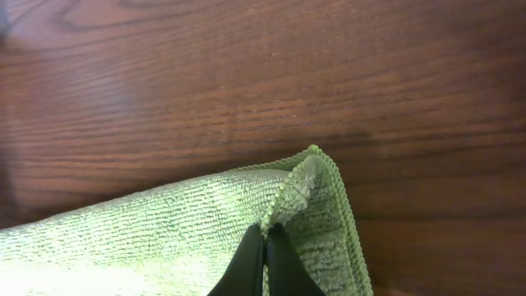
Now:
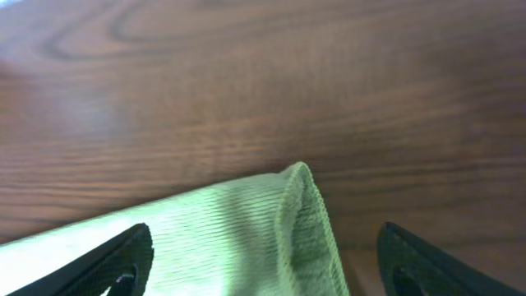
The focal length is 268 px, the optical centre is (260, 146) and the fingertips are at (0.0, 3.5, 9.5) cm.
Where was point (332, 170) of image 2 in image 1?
[358, 134]
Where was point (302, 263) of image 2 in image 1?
[312, 236]
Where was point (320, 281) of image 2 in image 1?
[333, 253]
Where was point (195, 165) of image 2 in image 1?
[209, 134]
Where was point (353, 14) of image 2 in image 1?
out of view
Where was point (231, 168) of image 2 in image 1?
[246, 136]
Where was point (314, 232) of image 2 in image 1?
[326, 205]
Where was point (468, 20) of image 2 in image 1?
out of view
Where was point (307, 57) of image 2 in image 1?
[329, 11]
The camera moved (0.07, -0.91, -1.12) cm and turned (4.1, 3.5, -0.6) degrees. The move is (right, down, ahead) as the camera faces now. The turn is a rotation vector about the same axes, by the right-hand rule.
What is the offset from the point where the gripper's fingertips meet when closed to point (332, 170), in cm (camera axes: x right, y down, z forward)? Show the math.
In image 1: (358, 134)
Lens distortion: small
With the camera's turn undone = (358, 134) rotated by (-4.1, -3.5, 0.6) degrees = (340, 154)
Disparity in y = 154 − 170 = -16 px
Pixels from centre = 154 − 146 = 8 px
Depth = (focal length × move down − pixels from centre × move ahead) ÷ disparity = (268 × (-0.91) − 8 × (-1.12)) ÷ (-16) = (-243.88 − (-8.96)) ÷ (-16) = -234.92 ÷ (-16) = 14.7 cm
Right of the camera = (x − centre x) × depth ÷ focal length = (332 − 260) × 14.7 ÷ 268 = 3.9 cm
Down from the camera = (y − centre y) × depth ÷ focal length = (170 − 146) × 14.7 ÷ 268 = 1.3 cm
Offset = (right, down, depth) − fingertips = (3.9, 1.3, 14.7) − (0.0, 3.5, 9.5) = (3.9, -2.2, 5.2) cm
Between the fingers? no
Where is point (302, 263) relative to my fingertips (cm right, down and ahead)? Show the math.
In image 1: (312, 236)
Lens distortion: small
With the camera's turn undone = (312, 236) rotated by (-4.1, -3.5, 0.6) degrees = (295, 257)
Disparity in x = 295 − 302 = -7 px, too small to triangulate
Estimated depth ≈ 12.8 cm
Right of the camera = (x − centre x) × depth ÷ focal length = (302 − 260) × 12.8 ÷ 268 = 2.0 cm
Down from the camera = (y − centre y) × depth ÷ focal length = (263 − 146) × 12.8 ÷ 268 = 5.6 cm
Offset = (right, down, depth) − fingertips = (2.0, 5.6, 12.8) − (0.0, 3.5, 9.5) = (2.0, 2.1, 3.3) cm
Between the fingers? no
